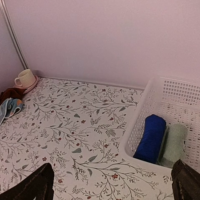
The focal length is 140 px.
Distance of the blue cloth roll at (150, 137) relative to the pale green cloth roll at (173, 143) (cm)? 6.4 cm
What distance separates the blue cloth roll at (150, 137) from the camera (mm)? 336 mm
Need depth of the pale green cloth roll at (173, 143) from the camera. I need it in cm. 31.7 cm
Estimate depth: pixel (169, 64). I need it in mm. 485 mm
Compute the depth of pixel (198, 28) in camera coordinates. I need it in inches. 13.7 in
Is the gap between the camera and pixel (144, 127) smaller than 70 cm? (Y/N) Y
